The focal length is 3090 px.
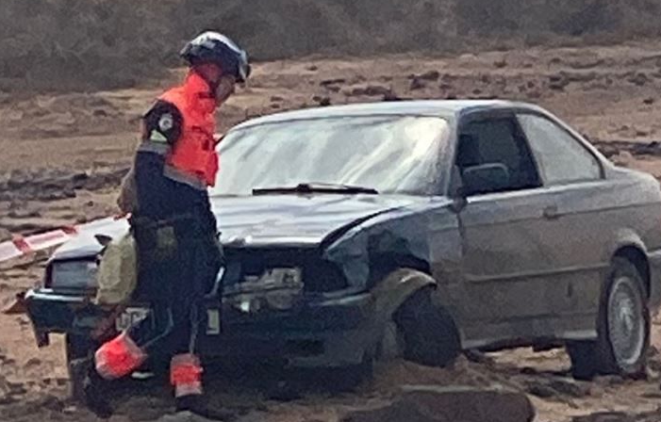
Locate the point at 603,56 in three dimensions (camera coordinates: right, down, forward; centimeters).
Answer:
(336, -189, 3803)

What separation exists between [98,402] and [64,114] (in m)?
17.4

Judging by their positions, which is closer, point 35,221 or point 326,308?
point 326,308

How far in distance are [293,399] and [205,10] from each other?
24591 millimetres

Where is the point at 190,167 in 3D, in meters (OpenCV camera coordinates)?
(-0.63, -0.20, 13.86)

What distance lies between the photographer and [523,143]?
15.9 m

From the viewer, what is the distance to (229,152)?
1584 centimetres

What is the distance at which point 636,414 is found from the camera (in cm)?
1394

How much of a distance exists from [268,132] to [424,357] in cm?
182

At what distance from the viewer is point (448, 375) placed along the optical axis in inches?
579

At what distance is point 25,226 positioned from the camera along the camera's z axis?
23.5 meters

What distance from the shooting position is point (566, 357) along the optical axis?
1700 centimetres

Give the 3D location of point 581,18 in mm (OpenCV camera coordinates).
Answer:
(3298, -2535, 40684)

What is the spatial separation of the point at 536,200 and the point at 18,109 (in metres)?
16.9

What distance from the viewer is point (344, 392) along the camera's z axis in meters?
14.6

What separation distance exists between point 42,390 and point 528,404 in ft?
12.8

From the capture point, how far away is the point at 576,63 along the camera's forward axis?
37213 mm

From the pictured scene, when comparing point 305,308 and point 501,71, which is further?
point 501,71

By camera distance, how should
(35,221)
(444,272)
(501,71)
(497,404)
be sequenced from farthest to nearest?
(501,71), (35,221), (444,272), (497,404)

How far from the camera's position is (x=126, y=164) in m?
27.8

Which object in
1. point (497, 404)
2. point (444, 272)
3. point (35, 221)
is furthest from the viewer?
point (35, 221)

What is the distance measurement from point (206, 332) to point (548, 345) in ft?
7.12
